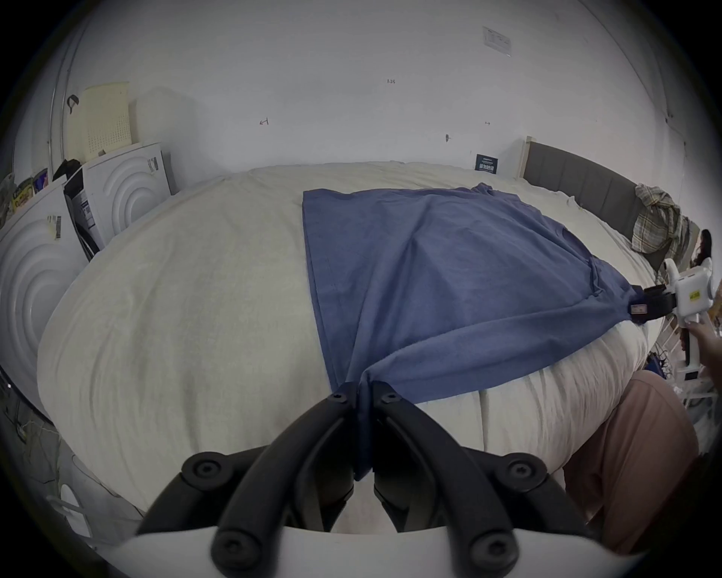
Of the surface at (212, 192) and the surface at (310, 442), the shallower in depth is the surface at (310, 442).
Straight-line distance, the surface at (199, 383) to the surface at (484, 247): 34 centimetres.
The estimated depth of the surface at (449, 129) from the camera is 92 centimetres.
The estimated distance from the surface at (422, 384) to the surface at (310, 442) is 9 centimetres.
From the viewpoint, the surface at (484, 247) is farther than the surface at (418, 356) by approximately 11 centimetres.
